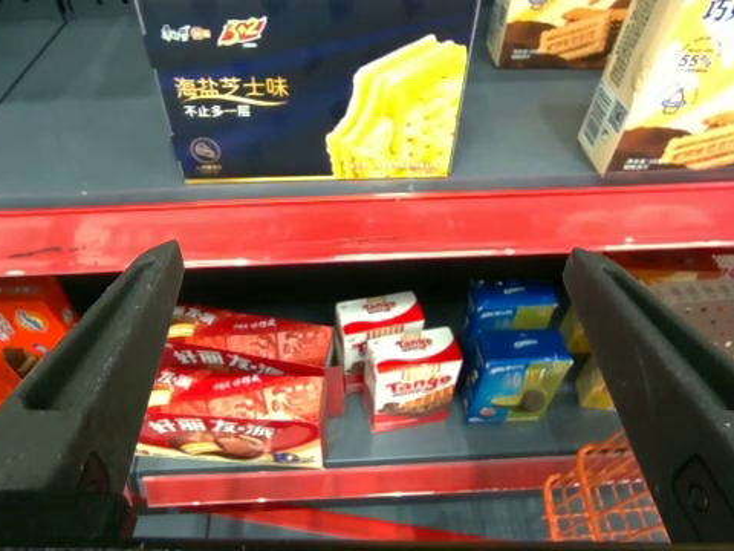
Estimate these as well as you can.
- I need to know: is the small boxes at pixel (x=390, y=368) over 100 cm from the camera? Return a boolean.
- False
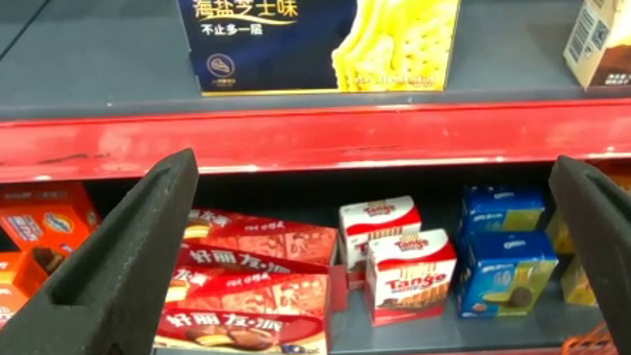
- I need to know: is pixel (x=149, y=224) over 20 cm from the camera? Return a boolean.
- False
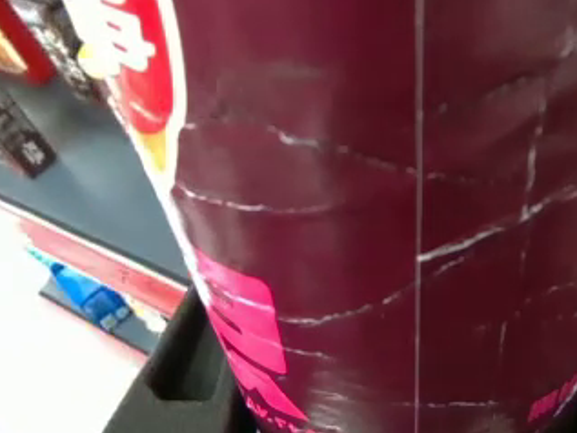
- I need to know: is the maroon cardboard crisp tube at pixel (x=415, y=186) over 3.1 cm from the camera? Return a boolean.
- True
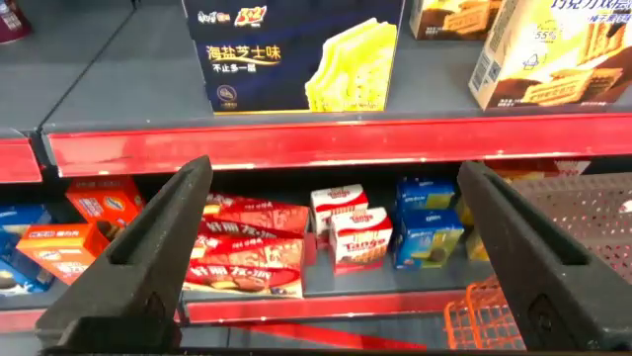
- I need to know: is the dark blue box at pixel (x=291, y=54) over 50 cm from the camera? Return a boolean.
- False
